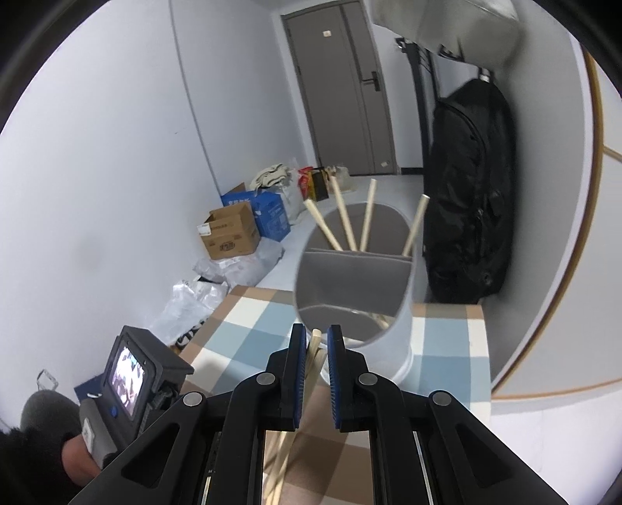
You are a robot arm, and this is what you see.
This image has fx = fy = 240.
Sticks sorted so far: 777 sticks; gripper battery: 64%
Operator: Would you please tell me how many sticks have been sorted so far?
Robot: 777 sticks
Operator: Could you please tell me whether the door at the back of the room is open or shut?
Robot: The door is shut.
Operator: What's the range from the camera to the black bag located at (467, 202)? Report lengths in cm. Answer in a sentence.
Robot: It's about 31.3 centimeters away.
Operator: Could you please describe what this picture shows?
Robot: A black two-jawed gripper holds some pale sticks over a checked cloth, in front of a grey and white container with more sticks standing in it, with boxes, bags and a grey door in the background.
